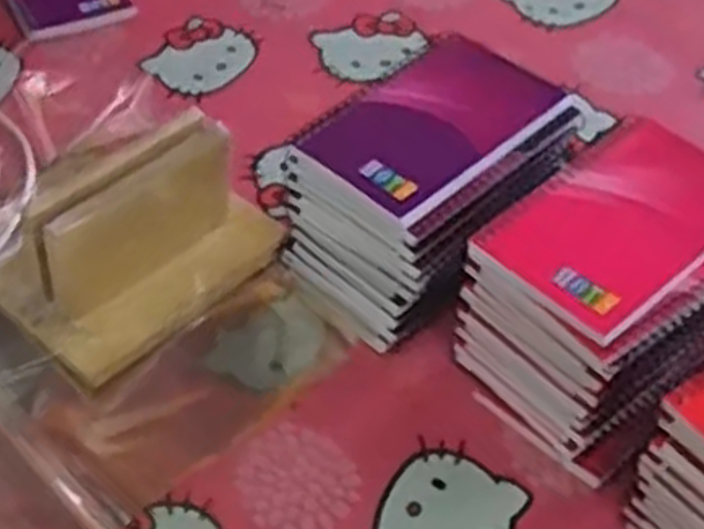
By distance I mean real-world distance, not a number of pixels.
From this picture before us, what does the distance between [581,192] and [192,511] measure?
24.8cm

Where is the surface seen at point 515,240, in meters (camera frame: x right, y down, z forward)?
(0.075, -0.010, 0.501)

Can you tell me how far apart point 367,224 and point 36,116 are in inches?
11.99

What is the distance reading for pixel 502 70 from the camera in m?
0.59

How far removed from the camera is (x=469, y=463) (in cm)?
54.4

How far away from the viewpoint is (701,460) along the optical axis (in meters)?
0.45

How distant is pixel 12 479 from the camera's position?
0.52 meters

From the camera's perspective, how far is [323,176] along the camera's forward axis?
0.54m

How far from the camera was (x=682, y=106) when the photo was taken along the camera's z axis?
0.74m

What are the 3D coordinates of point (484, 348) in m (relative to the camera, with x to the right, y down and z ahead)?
(0.068, 0.045, 0.553)

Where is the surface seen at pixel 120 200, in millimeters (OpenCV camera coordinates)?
(-126, -34, 562)

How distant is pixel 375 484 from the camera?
21.01 inches

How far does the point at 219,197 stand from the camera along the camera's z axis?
613mm

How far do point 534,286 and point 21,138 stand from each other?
39.1cm

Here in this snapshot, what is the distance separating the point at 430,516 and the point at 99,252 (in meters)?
0.23

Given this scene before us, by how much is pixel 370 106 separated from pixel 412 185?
5.5 cm

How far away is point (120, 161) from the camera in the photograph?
1.833 ft

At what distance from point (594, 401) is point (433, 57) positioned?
0.22 meters
